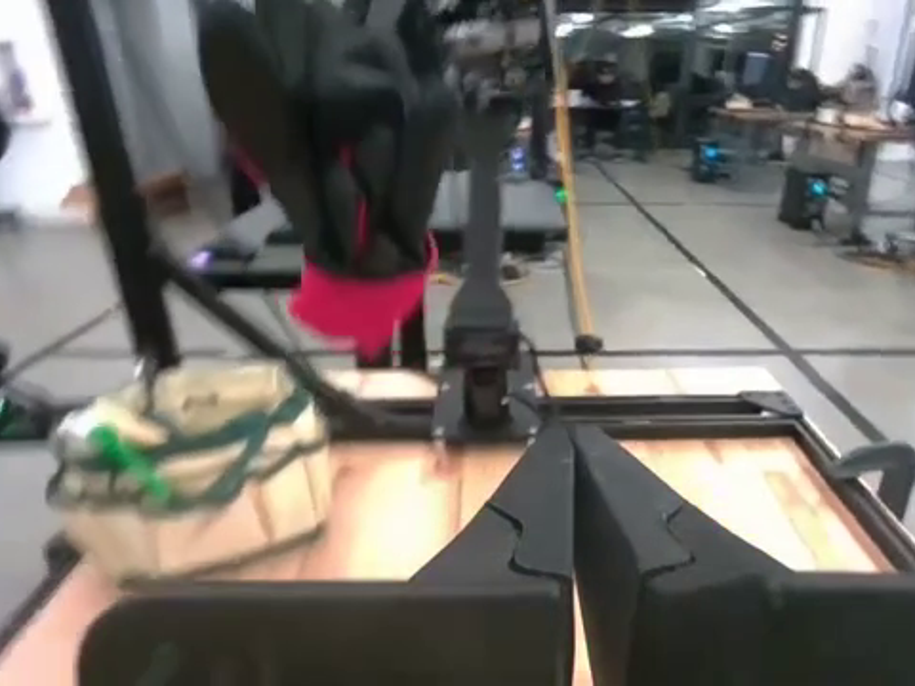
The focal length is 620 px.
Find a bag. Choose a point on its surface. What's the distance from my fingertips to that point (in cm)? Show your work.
Where the fingertips would meet: at (568, 452), depth: about 10.9 cm
Bag: at (191, 484), depth: about 47.0 cm
Forward = object depth - fingertip depth = 47.0 - 10.9 = 36.1 cm
Right of the fingertips: about -25.3 cm
Down from the fingertips: about 8.7 cm
Distance = sqrt(forward^2 + right^2 + down^2) = sqrt(36.1^2 + (-25.3)^2 + 8.7^2) = 44.9 cm
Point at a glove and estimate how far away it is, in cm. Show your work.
Position in the image: (330, 94)
Opposite edges: (270, 184), (452, 132)
Apparent size = sqrt((452 - 270)^2 + (184 - 132)^2) = 189 px
Physical size: about 8.5 cm
Distance from the camera = focal length * physical size / apparent size = 620 * 8.5 / 189 = 27.9 cm
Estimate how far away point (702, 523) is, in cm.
6.9
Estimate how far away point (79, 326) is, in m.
3.15
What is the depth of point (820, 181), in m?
4.87
